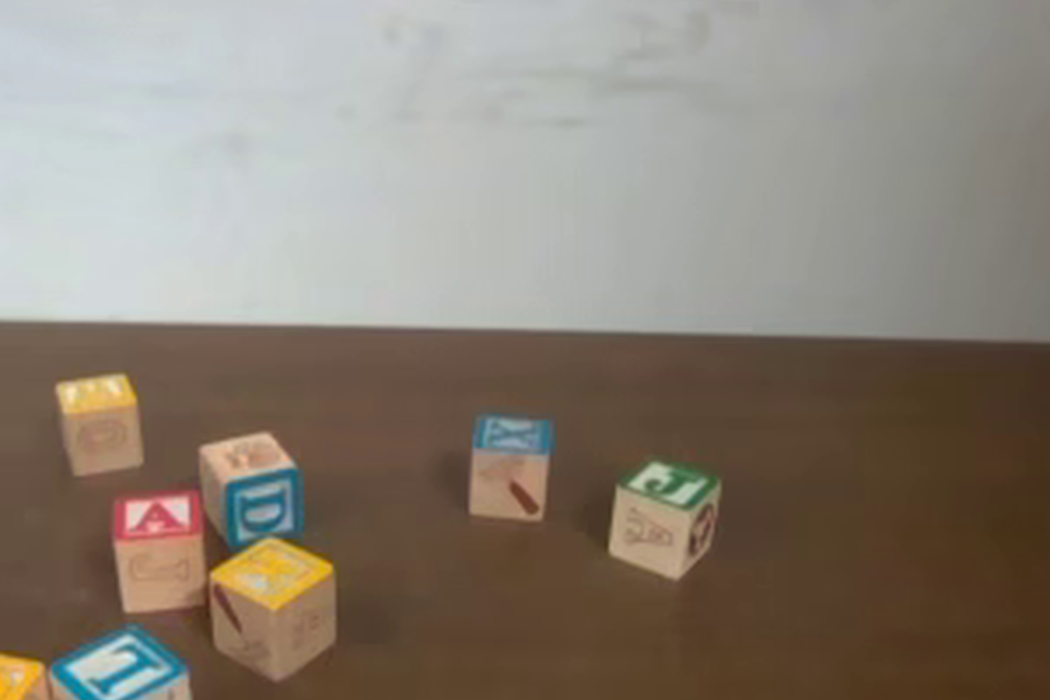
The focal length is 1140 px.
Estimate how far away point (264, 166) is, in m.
0.597
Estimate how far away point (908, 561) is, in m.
0.444
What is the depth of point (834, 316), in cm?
64.1
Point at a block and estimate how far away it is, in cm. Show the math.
Location: (162, 547)
Edge pixels: (154, 496), (165, 611)
Size in pixels = √((165 − 154)² + (611 − 496)²) = 116 px
Actual size ≈ 4.2 cm
Depth = focal length × actual size ÷ size in pixels = 1140 × 4.2 ÷ 116 = 41.3 cm
